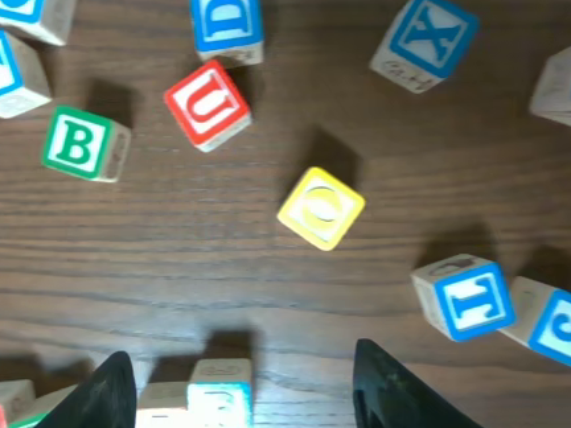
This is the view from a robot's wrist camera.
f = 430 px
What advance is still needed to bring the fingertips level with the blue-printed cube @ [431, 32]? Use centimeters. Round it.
~14 centimeters

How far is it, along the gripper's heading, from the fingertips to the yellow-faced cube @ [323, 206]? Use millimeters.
~112 millimeters

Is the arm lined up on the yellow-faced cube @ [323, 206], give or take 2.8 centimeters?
No

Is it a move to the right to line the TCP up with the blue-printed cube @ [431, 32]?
Yes

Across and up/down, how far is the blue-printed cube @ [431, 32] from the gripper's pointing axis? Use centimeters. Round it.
Right by 9 centimeters and up by 7 centimeters

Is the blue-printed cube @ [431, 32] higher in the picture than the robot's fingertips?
Yes

